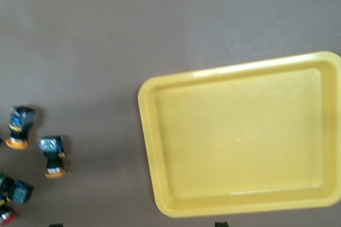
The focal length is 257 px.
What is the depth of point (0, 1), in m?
0.464
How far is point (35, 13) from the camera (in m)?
0.461
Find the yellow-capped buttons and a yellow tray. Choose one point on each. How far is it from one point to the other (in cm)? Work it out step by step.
Yellow-capped buttons: pixel (53, 156), depth ~ 49.5 cm
Yellow tray: pixel (241, 202), depth ~ 47.0 cm
Difference in the image plane ~ 36.7 cm
Depth difference = 49.5 - 47.0 = 2.5 cm
Distance = sqrt(difference in the image plane**2 + depth difference**2) = sqrt(36.7**2 + 2.5**2) = 36.8 cm
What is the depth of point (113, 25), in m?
0.449
